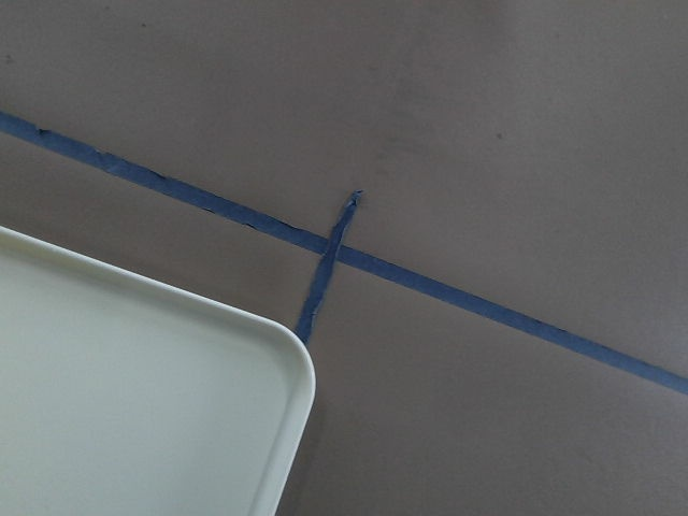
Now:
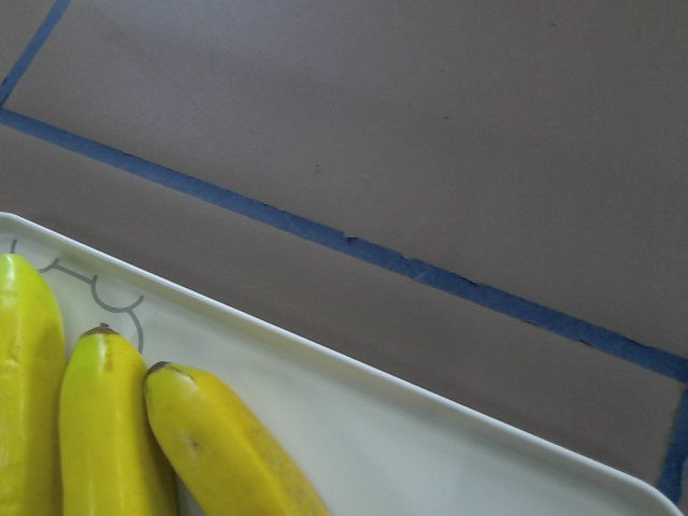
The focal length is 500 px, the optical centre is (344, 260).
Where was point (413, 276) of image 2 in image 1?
[105, 169]
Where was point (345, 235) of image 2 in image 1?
[37, 128]
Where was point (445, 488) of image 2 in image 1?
[127, 345]
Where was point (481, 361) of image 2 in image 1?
[164, 242]
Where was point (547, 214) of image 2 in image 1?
[229, 120]
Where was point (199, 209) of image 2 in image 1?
out of view
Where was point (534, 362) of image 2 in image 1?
[209, 242]
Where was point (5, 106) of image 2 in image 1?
out of view
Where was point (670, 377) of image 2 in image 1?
[311, 251]
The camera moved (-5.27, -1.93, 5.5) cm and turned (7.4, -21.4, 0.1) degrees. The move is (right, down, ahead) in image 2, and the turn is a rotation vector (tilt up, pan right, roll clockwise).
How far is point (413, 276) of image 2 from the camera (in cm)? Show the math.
In image 1: (105, 169)
Lens distortion: small
Corrected for the turn = (105, 169) rotated by (-7.4, 21.4, -0.1) degrees = (310, 241)
Disparity in x = 310 - 413 = -103 px
Pixels from centre = 310 - 344 = -34 px
Depth = (focal length * move right - pixels from centre * move ahead) / disparity = (500 * (-5.27) - (-34) * 5.5) / (-103) = (-2635 - (-187)) / (-103) = -2448 / (-103) = 23.8 cm
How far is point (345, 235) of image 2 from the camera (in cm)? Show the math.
In image 1: (37, 128)
Lens distortion: small
Corrected for the turn = (37, 128) rotated by (-7.4, 21.4, -0.1) degrees = (258, 209)
Disparity in x = 258 - 345 = -87 px
Pixels from centre = 258 - 344 = -86 px
Depth = (focal length * move right - pixels from centre * move ahead) / disparity = (500 * (-5.27) - (-86) * 5.5) / (-87) = (-2635 - (-473)) / (-87) = -2162 / (-87) = 24.9 cm
